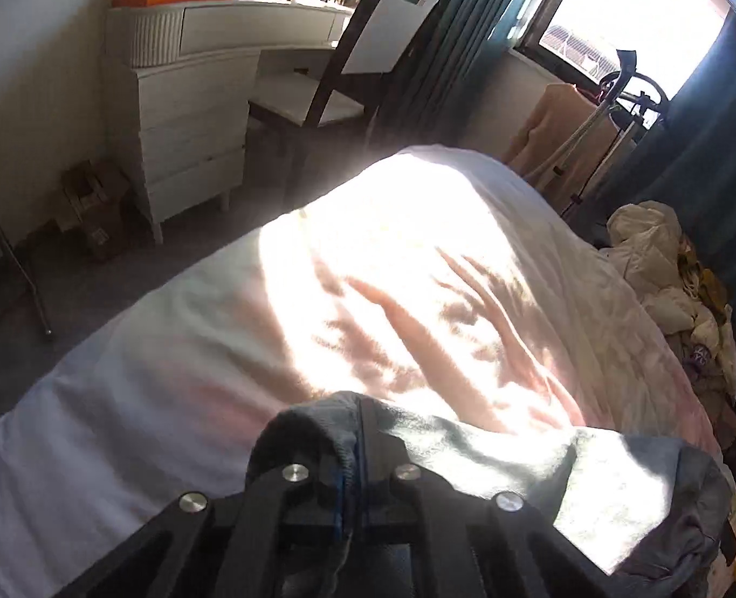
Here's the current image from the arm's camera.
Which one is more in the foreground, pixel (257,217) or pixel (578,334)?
Pixel (578,334) is nearer the lens.
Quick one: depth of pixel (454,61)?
About 109.2 centimeters from the camera.
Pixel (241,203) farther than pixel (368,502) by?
104.4 centimeters farther.
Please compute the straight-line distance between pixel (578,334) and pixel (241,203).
Looks like 112.0 centimeters.
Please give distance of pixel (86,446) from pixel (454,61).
About 154.4 centimeters, straight-line.
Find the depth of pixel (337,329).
I'd say 21.1 centimeters.
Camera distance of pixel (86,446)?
Around 12.1 centimeters.
